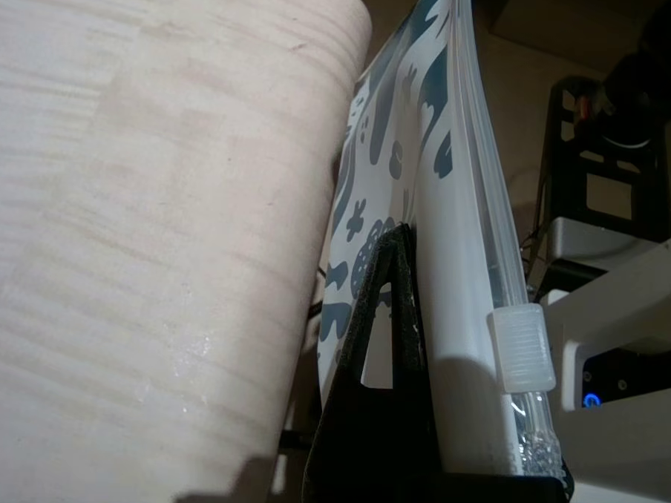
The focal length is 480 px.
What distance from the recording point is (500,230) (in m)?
0.072

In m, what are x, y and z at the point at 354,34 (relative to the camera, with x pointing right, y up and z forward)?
(0.013, 0.147, 0.327)

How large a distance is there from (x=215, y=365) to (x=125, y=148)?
0.123m

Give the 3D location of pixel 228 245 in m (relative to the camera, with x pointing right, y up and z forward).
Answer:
(-0.053, 0.003, 0.244)

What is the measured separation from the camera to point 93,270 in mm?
229

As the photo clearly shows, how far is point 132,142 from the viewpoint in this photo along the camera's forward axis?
0.258m

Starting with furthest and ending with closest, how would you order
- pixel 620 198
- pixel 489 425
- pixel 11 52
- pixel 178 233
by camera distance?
pixel 620 198 → pixel 11 52 → pixel 178 233 → pixel 489 425

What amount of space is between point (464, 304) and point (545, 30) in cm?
160.1

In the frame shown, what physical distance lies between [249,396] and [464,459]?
17.5cm

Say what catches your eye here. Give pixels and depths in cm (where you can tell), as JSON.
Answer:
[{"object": "clear zip slider", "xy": [521, 349]}, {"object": "bag", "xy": [443, 208], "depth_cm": 8.1}]

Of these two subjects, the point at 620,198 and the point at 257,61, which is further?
the point at 620,198

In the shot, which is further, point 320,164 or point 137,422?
point 320,164

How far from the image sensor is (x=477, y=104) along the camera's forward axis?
3.48 inches

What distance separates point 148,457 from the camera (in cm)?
20.2

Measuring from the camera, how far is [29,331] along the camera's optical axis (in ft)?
0.704

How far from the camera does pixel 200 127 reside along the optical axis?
269 mm

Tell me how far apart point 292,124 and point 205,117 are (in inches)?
1.87

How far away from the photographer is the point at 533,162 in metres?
1.294
